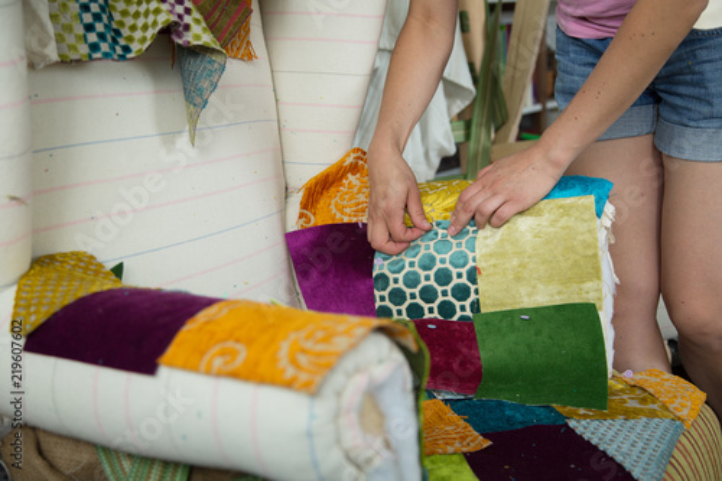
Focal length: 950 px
Guess how far the green velvet patch @ x=543, y=356 is from the lens.
A: 109.5 cm
B: 154.6 cm
C: 218.1 cm
A: 109.5 cm
please estimate depth for the purple velvet patch @ x=117, y=327
A: 88.0 cm
B: 154.6 cm
A: 88.0 cm
Find the depth of the yellow patterned fabric @ x=272, y=341.
A: 41.0 cm
B: 57.9 cm
C: 81.7 cm
D: 115.2 cm
C: 81.7 cm
